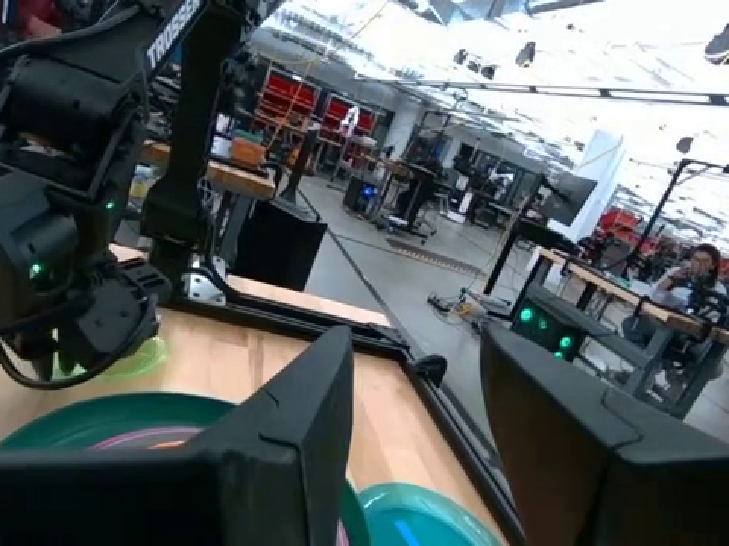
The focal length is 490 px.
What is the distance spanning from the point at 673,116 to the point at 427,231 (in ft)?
8.802

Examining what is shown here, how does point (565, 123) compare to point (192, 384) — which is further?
point (565, 123)

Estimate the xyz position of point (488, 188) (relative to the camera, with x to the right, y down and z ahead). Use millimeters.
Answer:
(1411, -962, 5599)

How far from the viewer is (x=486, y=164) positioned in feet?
18.339

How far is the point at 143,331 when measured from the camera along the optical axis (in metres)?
0.391

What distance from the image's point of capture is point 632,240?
3709 mm

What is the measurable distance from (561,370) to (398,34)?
5958mm

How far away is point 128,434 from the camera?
358mm

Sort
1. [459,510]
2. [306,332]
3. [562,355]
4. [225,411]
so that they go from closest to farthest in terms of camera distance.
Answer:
[225,411]
[459,510]
[306,332]
[562,355]

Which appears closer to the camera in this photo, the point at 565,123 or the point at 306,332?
the point at 306,332

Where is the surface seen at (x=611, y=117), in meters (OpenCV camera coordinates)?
(2.503, -1.579, 4.943)

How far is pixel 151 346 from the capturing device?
55.7cm

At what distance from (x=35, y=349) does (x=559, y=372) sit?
0.406 m

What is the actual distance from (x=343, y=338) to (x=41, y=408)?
0.422 metres

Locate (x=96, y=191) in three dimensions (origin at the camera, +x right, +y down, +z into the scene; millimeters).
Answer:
(-173, -52, 316)

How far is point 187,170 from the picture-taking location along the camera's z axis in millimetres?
582

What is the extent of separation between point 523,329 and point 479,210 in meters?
2.240

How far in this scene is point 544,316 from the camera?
3.594 metres

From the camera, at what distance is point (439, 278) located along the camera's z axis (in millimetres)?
5115

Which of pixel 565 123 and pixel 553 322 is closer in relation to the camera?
pixel 553 322

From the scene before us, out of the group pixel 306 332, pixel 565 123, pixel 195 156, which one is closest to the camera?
pixel 195 156

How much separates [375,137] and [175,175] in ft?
17.258

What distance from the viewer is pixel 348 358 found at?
0.092 meters
